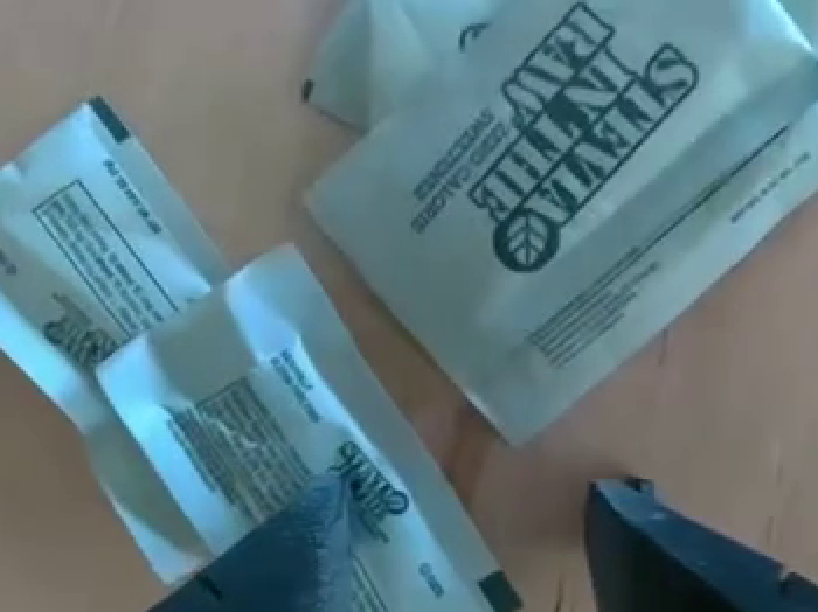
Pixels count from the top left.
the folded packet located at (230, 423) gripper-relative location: left 3 centimeters, up 1 centimeter and forward 0 centimeters
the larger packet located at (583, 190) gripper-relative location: right 1 centimeter, up 4 centimeters and forward 0 centimeters
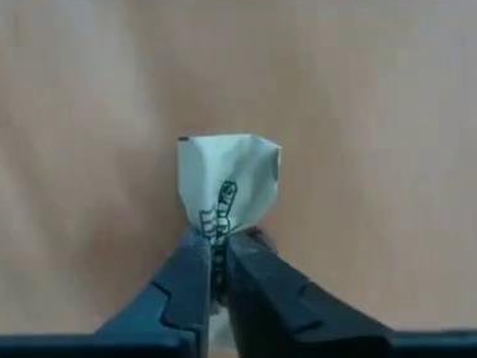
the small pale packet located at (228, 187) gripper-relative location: right 0 centimeters, up 2 centimeters and back 0 centimeters
